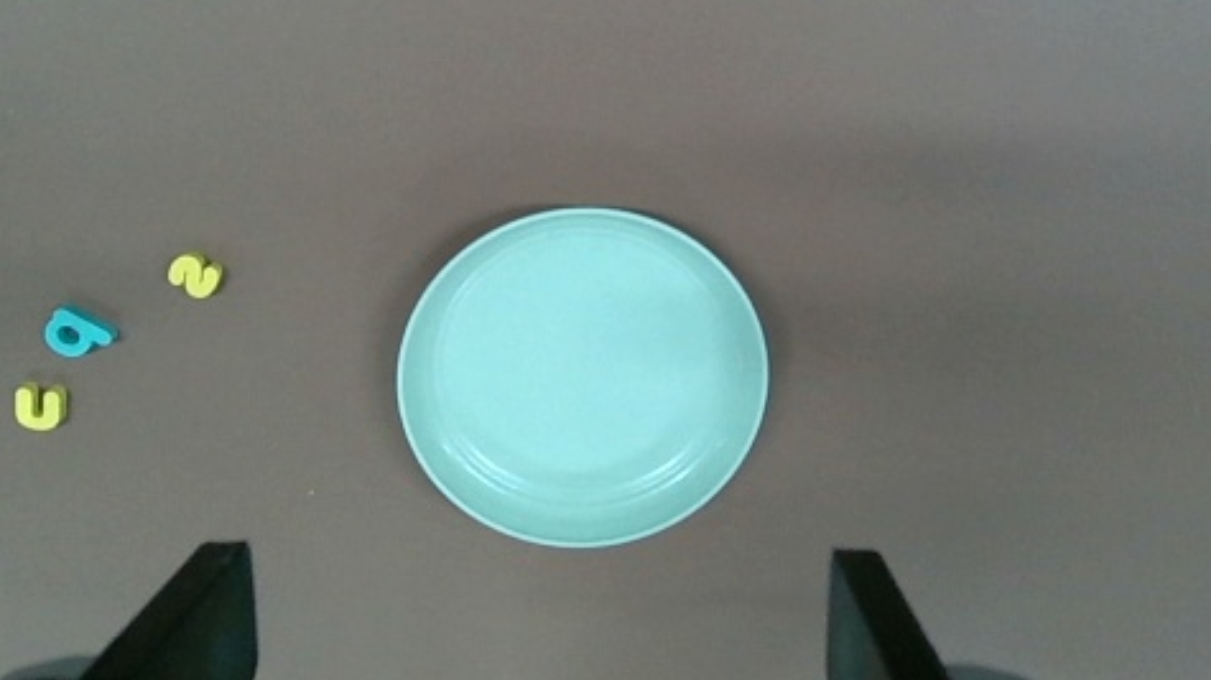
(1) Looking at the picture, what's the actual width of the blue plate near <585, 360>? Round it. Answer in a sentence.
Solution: Edge to edge, the blue plate near <585, 360> spans 8 inches.
